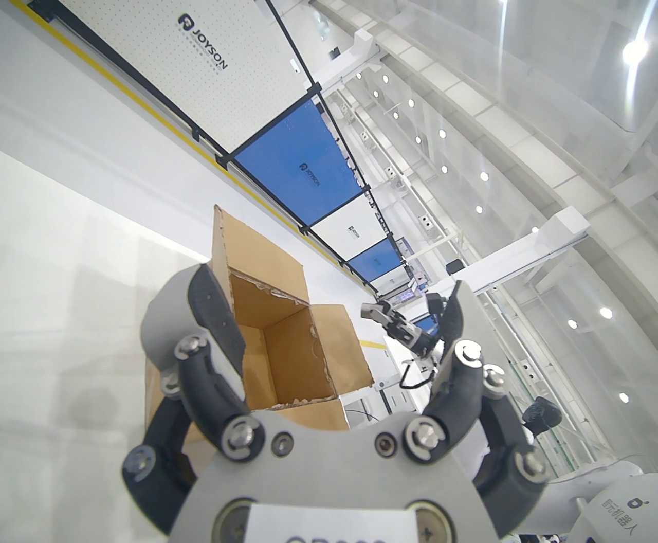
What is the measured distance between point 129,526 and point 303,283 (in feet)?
1.68

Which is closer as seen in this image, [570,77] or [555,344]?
[570,77]

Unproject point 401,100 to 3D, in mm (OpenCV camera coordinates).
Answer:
(1830, -4749, 6633)

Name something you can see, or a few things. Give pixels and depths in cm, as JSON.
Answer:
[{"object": "box", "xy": [288, 340], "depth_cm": 62.7}]

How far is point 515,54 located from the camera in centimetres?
391.9

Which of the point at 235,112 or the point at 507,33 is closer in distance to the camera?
the point at 235,112

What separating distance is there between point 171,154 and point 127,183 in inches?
23.57

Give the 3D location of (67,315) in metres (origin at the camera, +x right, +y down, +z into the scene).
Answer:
(-0.366, 0.061, 0.313)

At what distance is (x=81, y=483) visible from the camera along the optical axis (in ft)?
0.80

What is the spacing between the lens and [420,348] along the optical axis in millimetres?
553

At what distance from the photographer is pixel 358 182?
314.7 cm

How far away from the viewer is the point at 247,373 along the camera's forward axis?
0.55 meters

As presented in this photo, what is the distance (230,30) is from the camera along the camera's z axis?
62.45 inches

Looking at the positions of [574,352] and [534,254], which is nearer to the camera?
[534,254]

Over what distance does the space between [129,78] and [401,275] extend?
5380 millimetres

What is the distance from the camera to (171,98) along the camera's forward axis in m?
1.80

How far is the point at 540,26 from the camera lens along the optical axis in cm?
328.0

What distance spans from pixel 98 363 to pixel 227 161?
2.47 metres
